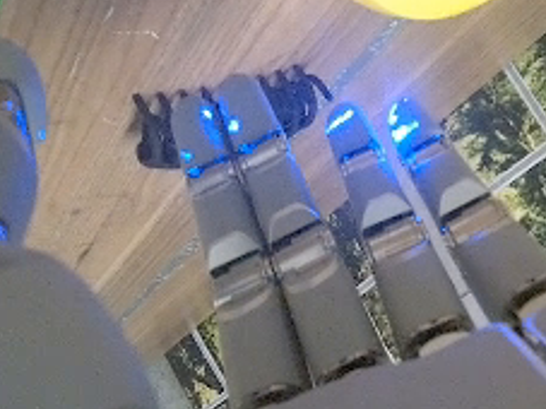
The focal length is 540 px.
The depth of the spot at pixel <162, 159> is 28.5 centimetres.
The direct distance between the spot at pixel <164, 333> and the spot at pixel <123, 128> works out to 62.3 centimetres.
Along the camera's viewing axis, the spot at pixel <248, 54> is 29.1 centimetres out.
The spot at pixel <123, 128> lies at roughly 29.6 centimetres from the camera.
The spot at pixel <248, 54> and the spot at pixel <472, 116> are 38.3 centimetres apart.
Measured in 3D, the distance from the spot at pixel <162, 159> to the spot at pixel <515, 198> is 42.9 centimetres.
Seen from the camera, the spot at pixel <220, 30> lies at a depth of 26.3 centimetres.
